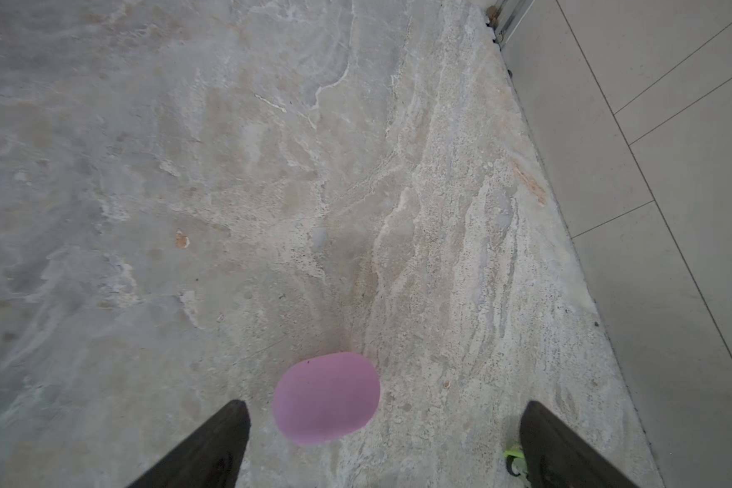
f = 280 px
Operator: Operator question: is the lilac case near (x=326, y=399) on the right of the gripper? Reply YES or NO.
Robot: NO
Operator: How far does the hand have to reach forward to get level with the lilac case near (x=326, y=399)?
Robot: about 4.4 centimeters
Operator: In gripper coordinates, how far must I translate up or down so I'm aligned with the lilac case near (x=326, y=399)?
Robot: down: 5.1 centimeters
